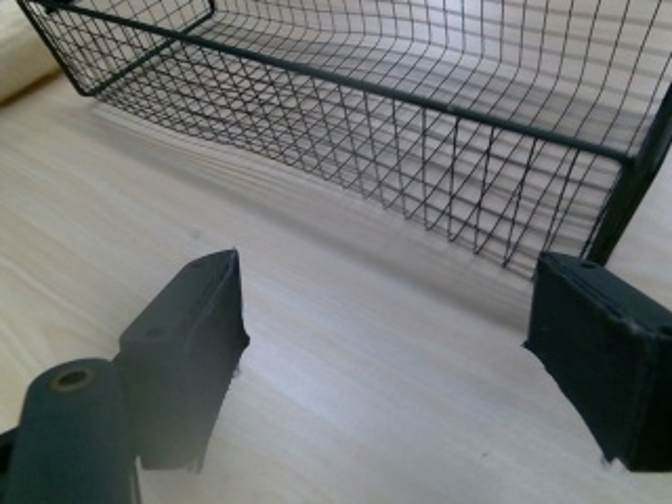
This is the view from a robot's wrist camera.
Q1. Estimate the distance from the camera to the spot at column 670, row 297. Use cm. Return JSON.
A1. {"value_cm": 17.3}

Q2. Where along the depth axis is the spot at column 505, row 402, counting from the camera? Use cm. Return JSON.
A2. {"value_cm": 16.0}

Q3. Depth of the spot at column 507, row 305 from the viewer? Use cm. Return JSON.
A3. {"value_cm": 18.4}

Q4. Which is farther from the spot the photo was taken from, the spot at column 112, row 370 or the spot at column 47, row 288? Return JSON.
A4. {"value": "spot at column 47, row 288"}

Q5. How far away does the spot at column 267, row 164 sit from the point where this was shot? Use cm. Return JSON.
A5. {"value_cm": 26.8}

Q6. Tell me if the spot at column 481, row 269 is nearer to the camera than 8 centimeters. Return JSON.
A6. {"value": false}

